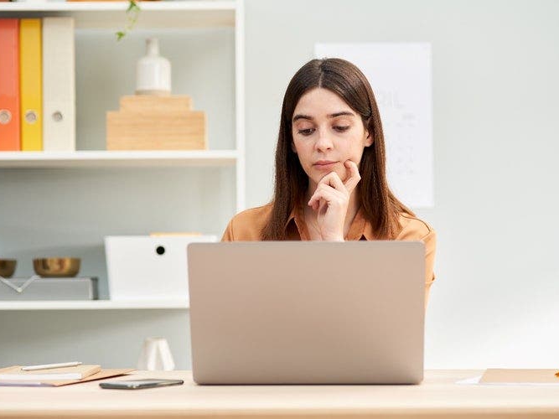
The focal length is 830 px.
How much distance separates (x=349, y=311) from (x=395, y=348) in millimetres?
87

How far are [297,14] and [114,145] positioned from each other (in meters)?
0.73

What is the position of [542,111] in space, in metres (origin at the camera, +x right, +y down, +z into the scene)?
(0.83, -0.31, 2.64)

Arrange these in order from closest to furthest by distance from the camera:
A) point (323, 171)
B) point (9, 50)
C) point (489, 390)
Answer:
point (489, 390) → point (323, 171) → point (9, 50)

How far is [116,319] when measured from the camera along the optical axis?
2591mm

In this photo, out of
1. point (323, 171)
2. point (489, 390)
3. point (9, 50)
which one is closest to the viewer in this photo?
point (489, 390)

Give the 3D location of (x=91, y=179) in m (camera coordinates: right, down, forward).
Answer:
(-0.58, -0.09, 2.60)

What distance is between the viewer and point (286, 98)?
1999mm

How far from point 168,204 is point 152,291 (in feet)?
1.12

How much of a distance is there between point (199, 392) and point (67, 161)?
1421 millimetres

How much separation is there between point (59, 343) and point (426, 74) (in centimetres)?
142

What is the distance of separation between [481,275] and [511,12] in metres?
0.84

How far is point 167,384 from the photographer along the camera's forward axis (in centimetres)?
120

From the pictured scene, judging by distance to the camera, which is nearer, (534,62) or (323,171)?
(323,171)

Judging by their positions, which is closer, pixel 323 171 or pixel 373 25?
pixel 323 171

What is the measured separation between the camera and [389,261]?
44.3 inches

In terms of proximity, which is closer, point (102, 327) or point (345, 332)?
point (345, 332)

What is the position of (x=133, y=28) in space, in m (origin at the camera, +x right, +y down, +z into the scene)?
(-0.45, -0.56, 2.58)

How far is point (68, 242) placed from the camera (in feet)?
8.45

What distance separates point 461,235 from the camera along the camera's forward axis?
262cm

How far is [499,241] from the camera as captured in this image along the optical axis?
2624 mm

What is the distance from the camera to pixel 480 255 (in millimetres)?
2624

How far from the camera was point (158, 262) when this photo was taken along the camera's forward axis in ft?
7.73
